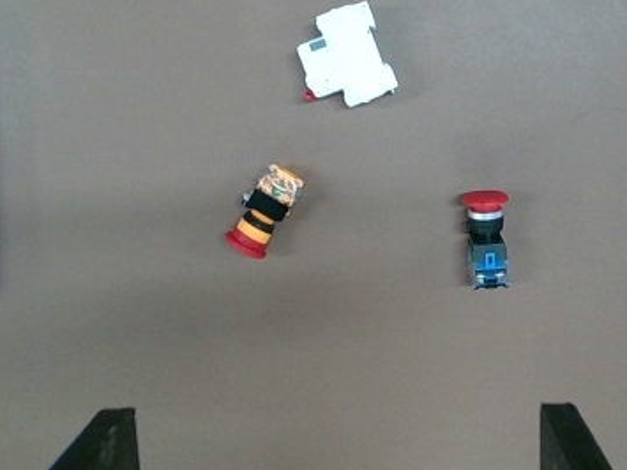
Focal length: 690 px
At what distance from the camera does point 2,267 appear?
roughly 64.5 cm
What's the distance between the red-capped blue button @ 484,235 and point 560,315?
roughly 11.1 cm
Calculate the distance from point 2,267 to the white breaker @ 345,59.
roughly 36.2 cm
Are the camera and the red-capped blue button @ 484,235 separated by more than 30 cm? True or false?
true
Depth reading at the orange-black-red switch @ 264,212?
roughly 57.6 cm
How far is the white breaker @ 345,59 from me, looking through this camera?
roughly 53.6 cm
What's the z-distance of point 530,48 from the camera?
roughly 54.8 cm
